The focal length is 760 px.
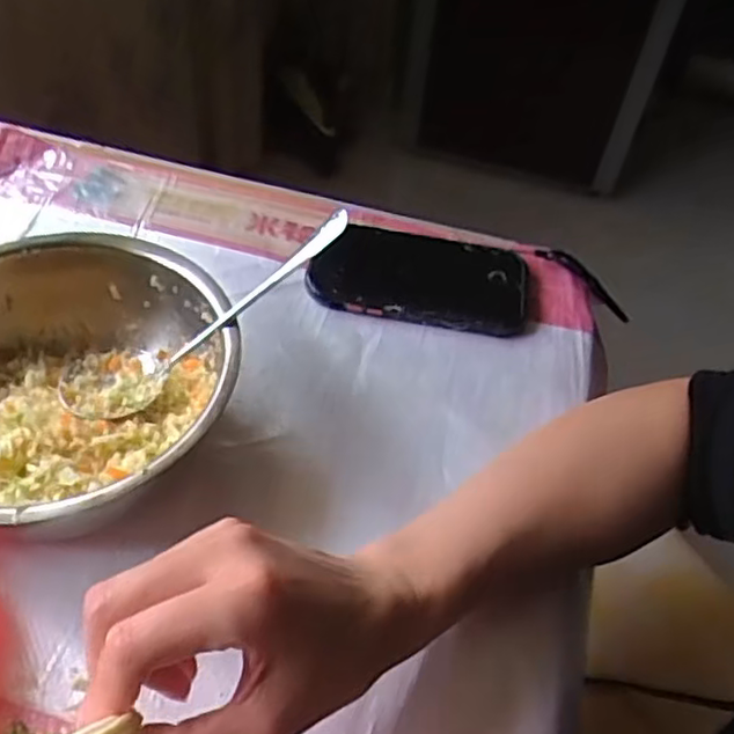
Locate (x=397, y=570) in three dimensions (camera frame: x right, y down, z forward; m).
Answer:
(0.013, 0.087, 0.326)

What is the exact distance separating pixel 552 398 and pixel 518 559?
15.8 centimetres

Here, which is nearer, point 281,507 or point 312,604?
point 312,604

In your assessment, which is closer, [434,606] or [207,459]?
[434,606]

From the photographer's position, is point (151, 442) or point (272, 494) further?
point (272, 494)

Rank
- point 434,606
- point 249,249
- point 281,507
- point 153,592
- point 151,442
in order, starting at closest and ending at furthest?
1. point 153,592
2. point 434,606
3. point 151,442
4. point 281,507
5. point 249,249

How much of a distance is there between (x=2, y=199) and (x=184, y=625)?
44.9 centimetres

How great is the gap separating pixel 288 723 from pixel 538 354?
0.313m

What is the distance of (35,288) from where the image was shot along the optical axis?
1.478ft

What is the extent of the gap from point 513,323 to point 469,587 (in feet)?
0.777

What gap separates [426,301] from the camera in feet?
1.726

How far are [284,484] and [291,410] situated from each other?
0.164 ft

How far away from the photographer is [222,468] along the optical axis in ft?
1.428

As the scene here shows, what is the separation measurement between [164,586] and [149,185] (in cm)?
41.6

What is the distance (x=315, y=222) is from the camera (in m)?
0.601

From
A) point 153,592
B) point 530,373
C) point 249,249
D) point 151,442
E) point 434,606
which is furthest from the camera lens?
point 249,249

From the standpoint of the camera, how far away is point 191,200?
0.596 metres

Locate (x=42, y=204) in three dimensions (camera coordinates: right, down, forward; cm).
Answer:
(-24.5, -12.3, 57.1)

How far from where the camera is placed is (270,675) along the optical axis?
0.267m

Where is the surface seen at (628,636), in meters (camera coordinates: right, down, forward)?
(0.237, 0.244, 0.687)

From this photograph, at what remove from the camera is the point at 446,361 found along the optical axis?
0.498 meters

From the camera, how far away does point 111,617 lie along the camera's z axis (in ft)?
0.852

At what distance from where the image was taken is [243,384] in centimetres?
46.7
